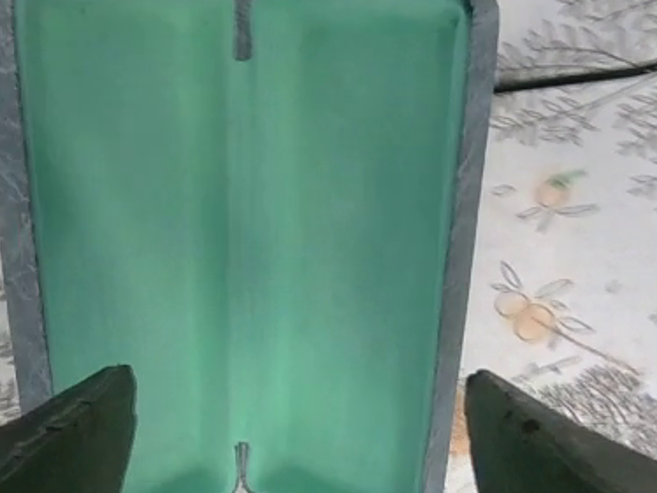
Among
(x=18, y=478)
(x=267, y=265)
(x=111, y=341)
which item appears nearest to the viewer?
(x=18, y=478)

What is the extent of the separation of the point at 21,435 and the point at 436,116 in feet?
0.350

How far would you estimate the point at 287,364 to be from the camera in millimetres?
213

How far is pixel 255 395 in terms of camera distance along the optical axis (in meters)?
0.219

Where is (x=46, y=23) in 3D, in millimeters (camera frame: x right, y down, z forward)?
(-62, -49, 150)

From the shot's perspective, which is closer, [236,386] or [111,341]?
[111,341]

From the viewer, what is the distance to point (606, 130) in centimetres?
20.3

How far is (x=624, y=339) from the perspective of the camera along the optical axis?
22.2 cm

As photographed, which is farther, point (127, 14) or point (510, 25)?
point (510, 25)

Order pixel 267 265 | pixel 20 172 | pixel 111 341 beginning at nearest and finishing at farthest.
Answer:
1. pixel 20 172
2. pixel 111 341
3. pixel 267 265

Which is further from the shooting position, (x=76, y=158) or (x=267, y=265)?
(x=267, y=265)

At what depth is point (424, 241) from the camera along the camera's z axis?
168 mm

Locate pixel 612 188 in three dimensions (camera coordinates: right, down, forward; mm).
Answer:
(84, -17, 208)

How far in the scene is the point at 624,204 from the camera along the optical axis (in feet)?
0.686

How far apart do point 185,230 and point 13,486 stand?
114 millimetres

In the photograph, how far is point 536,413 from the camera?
11.2 cm

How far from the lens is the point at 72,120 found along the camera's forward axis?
160 mm

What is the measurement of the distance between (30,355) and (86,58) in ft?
0.237

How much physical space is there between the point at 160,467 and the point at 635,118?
0.569 ft

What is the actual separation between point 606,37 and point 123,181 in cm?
13.8

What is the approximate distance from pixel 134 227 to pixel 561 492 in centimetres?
12.6

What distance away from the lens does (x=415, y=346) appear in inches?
7.01

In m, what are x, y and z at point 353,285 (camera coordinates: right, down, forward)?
(0.007, 0.011, 0.187)
